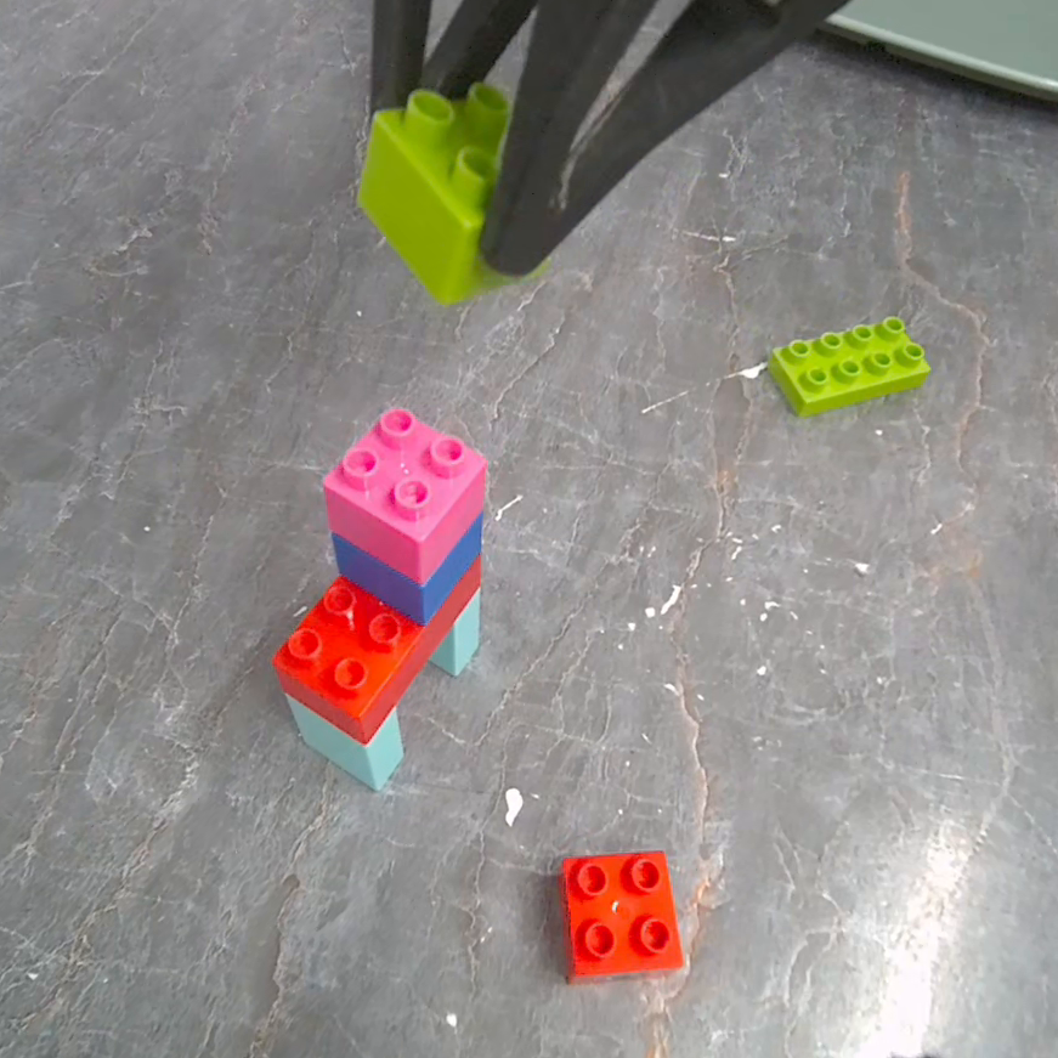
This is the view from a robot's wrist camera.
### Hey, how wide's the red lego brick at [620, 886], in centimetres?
3.1 cm.

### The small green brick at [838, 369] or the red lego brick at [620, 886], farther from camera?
The small green brick.

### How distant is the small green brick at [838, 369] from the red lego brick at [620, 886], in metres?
0.238 m.

